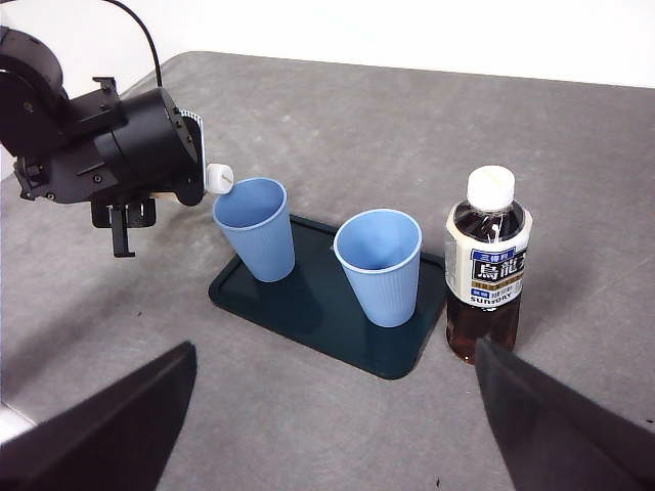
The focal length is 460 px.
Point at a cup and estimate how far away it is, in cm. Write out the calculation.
Pixel: (251, 214)
Endpoints: (235, 184), (293, 268)
Apparent span = √((293 - 235)² + (268 - 184)²) = 102 px
Actual span ≈ 12.1 cm
Distance from the camera = focal length · actual span / apparent span = 460 · 12.1 / 102 = 54.6 cm
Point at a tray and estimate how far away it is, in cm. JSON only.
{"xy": [310, 307], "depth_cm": 52.0}
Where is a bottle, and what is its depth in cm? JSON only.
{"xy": [487, 227], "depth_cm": 33.2}
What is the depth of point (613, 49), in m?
0.675
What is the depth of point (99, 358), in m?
0.528
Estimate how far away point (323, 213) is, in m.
0.628
